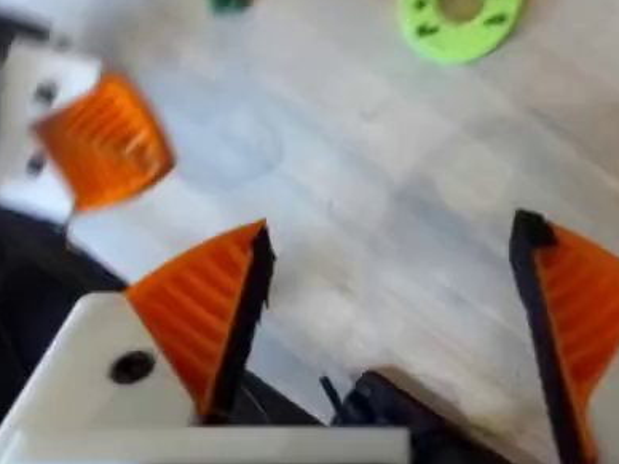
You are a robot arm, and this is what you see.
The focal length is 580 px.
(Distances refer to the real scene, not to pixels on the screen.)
Measure the straight-line distance from the spot at (21, 96) to the spot at (220, 101). Roughly is fine.
Close to 20 cm.
Check which of the spot at (189, 463) and the spot at (21, 96) is farther from the camera.
the spot at (21, 96)
Which is farther away in this picture, the spot at (118, 136) or the spot at (543, 118)?
The more distant is the spot at (543, 118).
Depth of the spot at (220, 101) from the viewer? Roughly is fine.
Somewhere near 51 cm.
Given 84 cm, is the spot at (599, 211) nearer the camera than that?
yes
